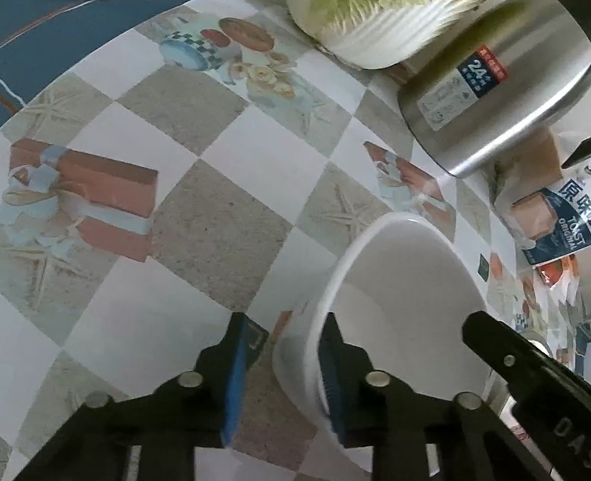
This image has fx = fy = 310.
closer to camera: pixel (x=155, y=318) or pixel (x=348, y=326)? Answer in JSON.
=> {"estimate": "pixel (x=155, y=318)"}
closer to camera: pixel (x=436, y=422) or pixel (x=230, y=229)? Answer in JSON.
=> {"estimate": "pixel (x=436, y=422)"}
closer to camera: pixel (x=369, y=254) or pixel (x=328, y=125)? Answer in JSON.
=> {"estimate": "pixel (x=369, y=254)"}
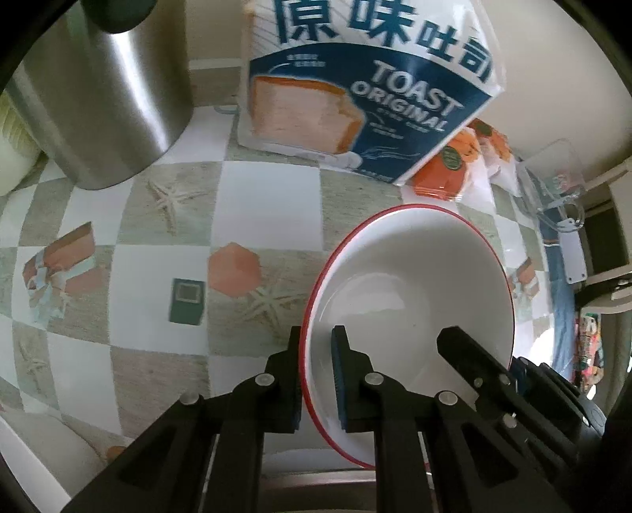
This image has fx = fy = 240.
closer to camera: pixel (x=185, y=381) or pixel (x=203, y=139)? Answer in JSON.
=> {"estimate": "pixel (x=185, y=381)"}
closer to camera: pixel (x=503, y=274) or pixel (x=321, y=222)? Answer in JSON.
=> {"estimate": "pixel (x=503, y=274)"}
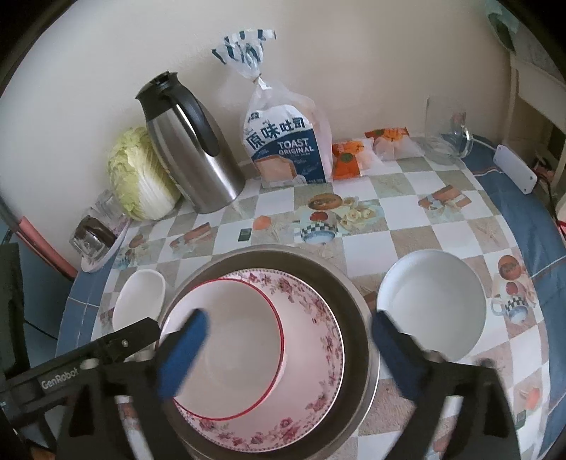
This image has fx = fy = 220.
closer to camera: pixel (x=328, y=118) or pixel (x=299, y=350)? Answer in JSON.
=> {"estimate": "pixel (x=299, y=350)"}
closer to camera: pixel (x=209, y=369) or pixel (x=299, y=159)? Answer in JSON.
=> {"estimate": "pixel (x=209, y=369)"}
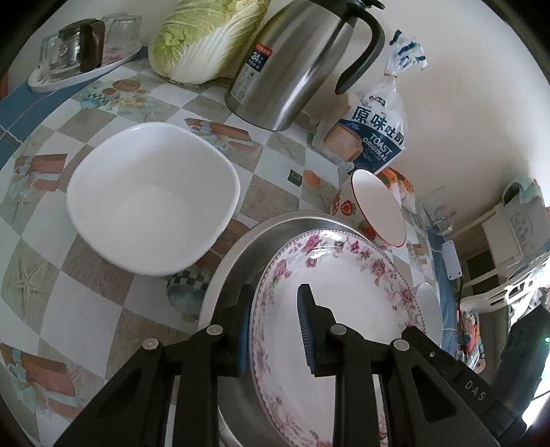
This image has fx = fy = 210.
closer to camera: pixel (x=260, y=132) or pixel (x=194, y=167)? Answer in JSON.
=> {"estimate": "pixel (x=194, y=167)"}
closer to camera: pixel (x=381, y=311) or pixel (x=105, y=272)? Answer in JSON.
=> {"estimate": "pixel (x=105, y=272)"}
